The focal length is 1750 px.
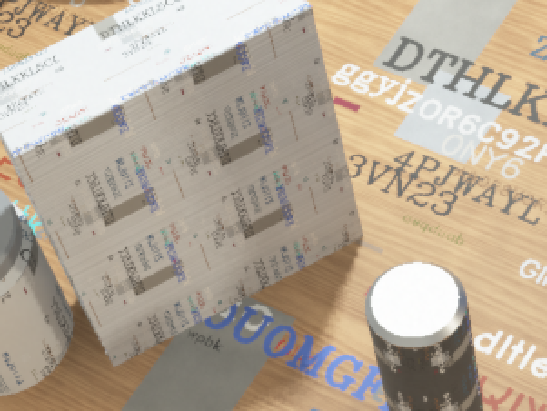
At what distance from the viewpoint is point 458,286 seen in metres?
0.911

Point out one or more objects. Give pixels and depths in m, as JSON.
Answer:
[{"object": "box", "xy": [180, 150], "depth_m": 0.959}]

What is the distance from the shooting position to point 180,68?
916mm

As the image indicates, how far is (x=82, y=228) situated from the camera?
967 mm

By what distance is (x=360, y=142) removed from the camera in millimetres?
1144

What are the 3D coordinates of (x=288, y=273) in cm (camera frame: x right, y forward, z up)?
(0.9, 109.0, -4.2)

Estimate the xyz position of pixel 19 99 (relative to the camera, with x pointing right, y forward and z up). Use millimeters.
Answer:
(-135, 923, 56)

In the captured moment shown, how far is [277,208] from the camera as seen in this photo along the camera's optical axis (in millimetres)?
1037

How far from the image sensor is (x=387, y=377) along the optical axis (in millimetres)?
940

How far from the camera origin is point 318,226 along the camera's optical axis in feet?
3.510

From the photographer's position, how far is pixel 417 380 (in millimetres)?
926
